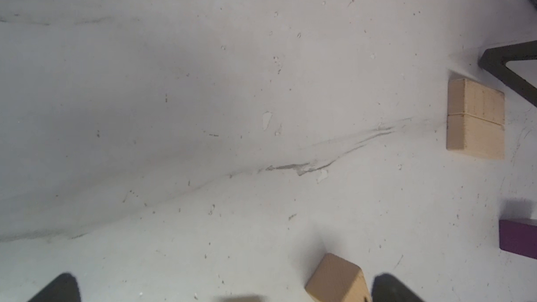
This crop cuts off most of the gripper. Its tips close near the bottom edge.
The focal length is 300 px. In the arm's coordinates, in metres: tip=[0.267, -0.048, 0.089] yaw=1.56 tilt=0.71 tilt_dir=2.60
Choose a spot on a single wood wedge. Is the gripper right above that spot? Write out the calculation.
Single wood wedge: at (339, 292)
Spot straight below the gripper: (177, 240)
Gap right in the picture ≈ 0.089 m
Gap up in the picture ≈ -0.030 m
Picture right, in the arm's axes = (cos(yaw), sin(yaw)) = (cos(1.56), sin(1.56)) = (0.011, 1.000)
Picture up, in the arm's axes = (-sin(yaw), cos(yaw)) = (-1.000, 0.011)
Move = gap right × picture right + gap up × picture up = 0.089 × (0.011, 1.000) + (-0.030) × (-1.000, 0.011) = (0.031, 0.089) m
New position = tip + move = (0.267, -0.048) + (0.031, 0.089) = (0.298, 0.041) m
Length of the move = √(0.031² + 0.089²) = 0.094 m
Lined up (within 0.02 m)? 0.094 ≥ 0.02, so no
